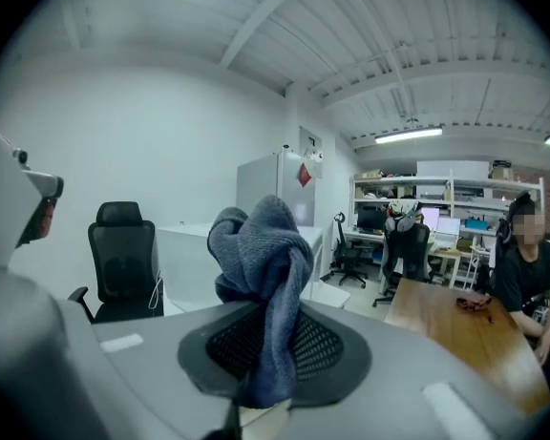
Kindly provide the distance between point (x=369, y=205) and the microwave at pixel (x=188, y=262). Answer: 3.86 m.
Distance between point (x=266, y=118) and point (x=192, y=278) please Answer: 1.85 m.
Which object, the microwave at pixel (x=188, y=262) or point (x=364, y=219), has more distance to the camera? Answer: Point (x=364, y=219).
Now determine: point (x=243, y=124) or point (x=369, y=205), which is farther from the camera? Answer: Point (x=369, y=205).
